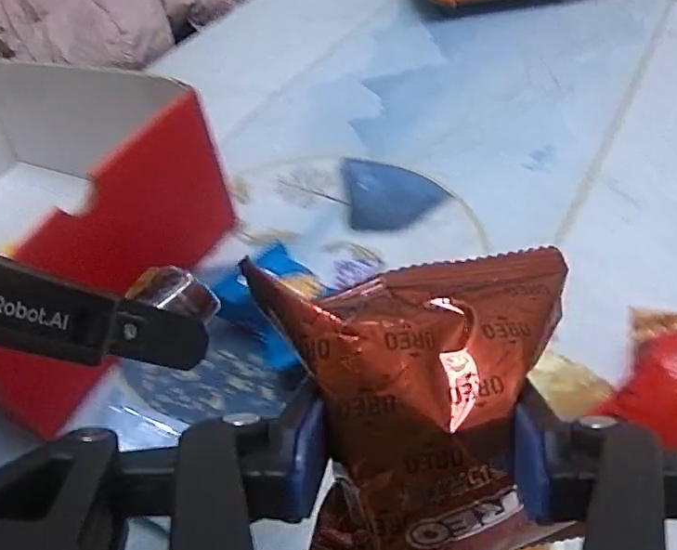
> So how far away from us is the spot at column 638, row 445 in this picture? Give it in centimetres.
8.6 cm.
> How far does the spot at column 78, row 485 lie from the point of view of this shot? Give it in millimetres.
79 mm.
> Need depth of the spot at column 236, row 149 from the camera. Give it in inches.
21.6 in.
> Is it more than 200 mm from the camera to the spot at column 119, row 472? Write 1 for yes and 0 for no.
0
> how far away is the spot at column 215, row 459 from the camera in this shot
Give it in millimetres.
89 mm.
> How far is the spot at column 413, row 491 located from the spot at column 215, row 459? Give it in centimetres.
5.1 cm.
